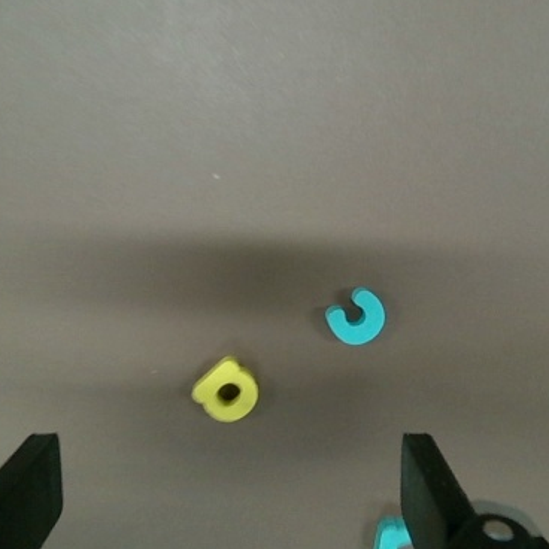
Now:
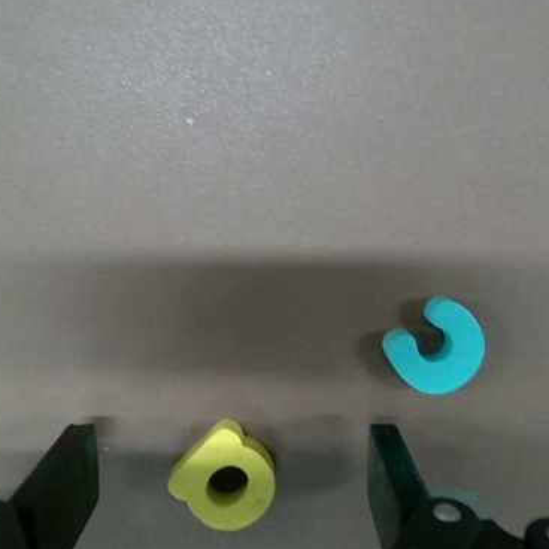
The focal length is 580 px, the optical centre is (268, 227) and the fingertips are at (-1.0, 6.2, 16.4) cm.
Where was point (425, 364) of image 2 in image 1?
[349, 327]
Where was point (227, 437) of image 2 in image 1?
[229, 366]
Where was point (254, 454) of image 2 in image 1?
[245, 376]
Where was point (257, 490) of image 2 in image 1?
[246, 397]
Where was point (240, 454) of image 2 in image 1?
[237, 376]
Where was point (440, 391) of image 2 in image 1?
[357, 343]
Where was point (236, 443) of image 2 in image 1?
[235, 370]
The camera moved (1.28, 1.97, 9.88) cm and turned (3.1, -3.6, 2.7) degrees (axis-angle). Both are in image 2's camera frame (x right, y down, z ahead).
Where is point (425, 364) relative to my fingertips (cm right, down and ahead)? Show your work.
Same point in image 1: (349, 327)
Lens distortion: small
With the camera's turn undone = (349, 327) rotated by (-3.1, 3.6, -2.7) degrees = (393, 356)
Parallax in x = 393 − 425 = -32 px
Pixels from centre = 393 − 268 = 125 px
Depth = (focal length × move right − pixels from centre × move ahead) ÷ parallax = (580 × 1.28 − 125 × 9.88) ÷ (-32) = (742.4 − 1235) ÷ (-32) = -492.6 ÷ (-32) = 15.4 cm
Right of the camera = (x − centre x) × depth ÷ focal length = (425 − 268) × 15.4 ÷ 580 = 4.2 cm
Down from the camera = (y − centre y) × depth ÷ focal length = (364 − 227) × 15.4 ÷ 580 = 3.6 cm
From the fingertips = (right, down, depth) − fingertips = (4.2, 3.6, 15.4) − (-1.0, 6.2, 16.4) = (5.2, -2.6, -1.0) cm
Between the fingers? no
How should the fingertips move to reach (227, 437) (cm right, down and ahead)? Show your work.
Same point in image 1: (229, 366)
Lens distortion: small
With the camera's turn undone = (229, 366) rotated by (-3.1, 3.6, -2.7) degrees = (273, 400)
Parallax in x = 273 − 227 = 46 px
Pixels from centre = 273 − 268 = 5 px
Depth = (focal length × move right − pixels from centre × move ahead) ÷ parallax = (580 × 1.28 − 5 × 9.88) ÷ 46 = (742.4 − 49.4) ÷ 46 = 693 ÷ 46 = 15.1 cm
Right of the camera = (x − centre x) × depth ÷ focal length = (227 − 268) × 15.1 ÷ 580 = -1.1 cm
Down from the camera = (y − centre y) × depth ÷ focal length = (437 − 227) × 15.1 ÷ 580 = 5.5 cm
From the fingertips = (right, down, depth) − fingertips = (-1.1, 5.5, 15.1) − (-1.0, 6.2, 16.4) = (-0.1, -0.7, -1.3) cm
Between the fingers? yes
